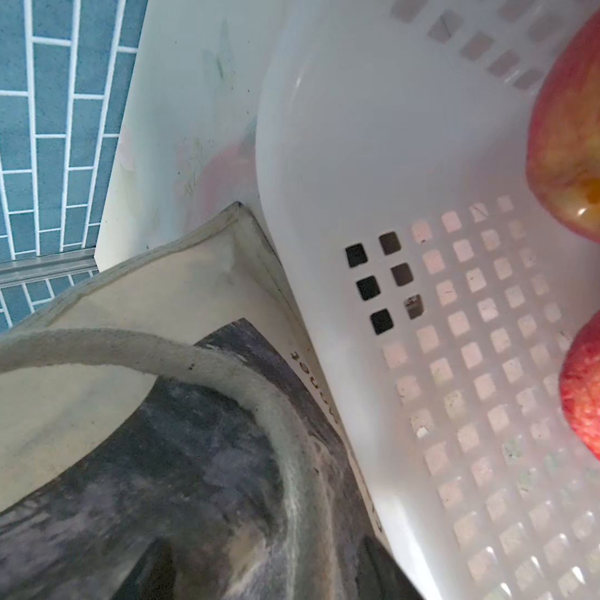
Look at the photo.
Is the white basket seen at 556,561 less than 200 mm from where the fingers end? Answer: Yes
